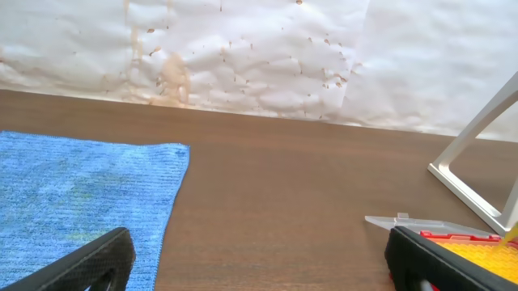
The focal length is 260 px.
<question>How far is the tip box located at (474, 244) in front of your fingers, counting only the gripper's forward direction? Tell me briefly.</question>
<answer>About 140mm.</answer>
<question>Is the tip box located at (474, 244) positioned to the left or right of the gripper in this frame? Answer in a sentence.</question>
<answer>That's right.</answer>
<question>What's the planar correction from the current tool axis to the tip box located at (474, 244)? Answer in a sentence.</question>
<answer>Move 222mm right and 138mm down.</answer>
